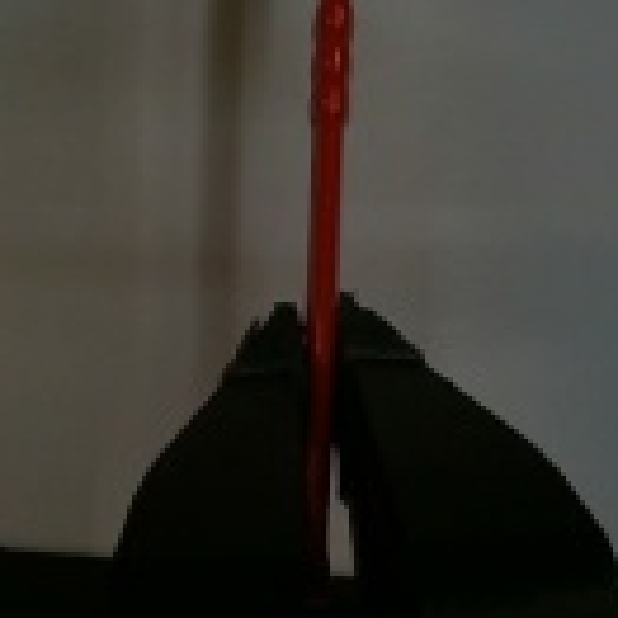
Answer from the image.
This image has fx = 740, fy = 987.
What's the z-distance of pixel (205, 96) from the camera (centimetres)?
about 20.1 centimetres
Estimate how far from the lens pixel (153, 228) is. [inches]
about 8.1 inches
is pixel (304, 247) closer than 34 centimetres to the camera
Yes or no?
yes
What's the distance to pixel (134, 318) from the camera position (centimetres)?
about 20.8 centimetres
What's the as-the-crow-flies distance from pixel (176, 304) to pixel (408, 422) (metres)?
about 0.121 metres
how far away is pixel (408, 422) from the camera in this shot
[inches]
about 3.8 inches
